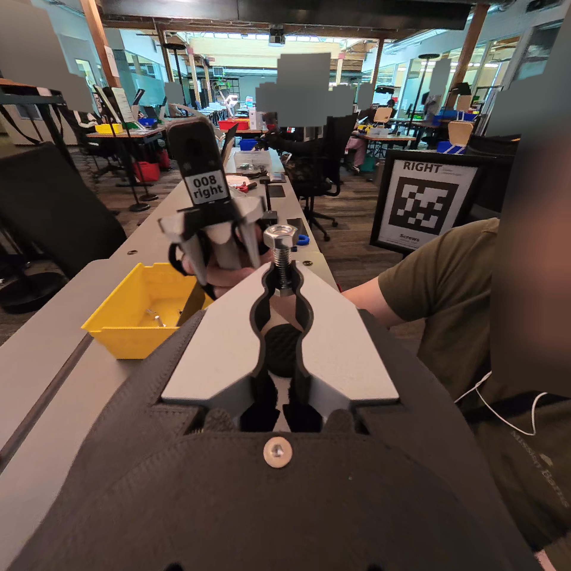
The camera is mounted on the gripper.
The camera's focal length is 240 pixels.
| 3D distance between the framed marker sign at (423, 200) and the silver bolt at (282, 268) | 73 cm |
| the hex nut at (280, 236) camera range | 12 cm |
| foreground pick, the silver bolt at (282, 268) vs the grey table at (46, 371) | the silver bolt |
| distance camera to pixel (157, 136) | 410 cm |
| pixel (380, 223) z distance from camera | 81 cm |
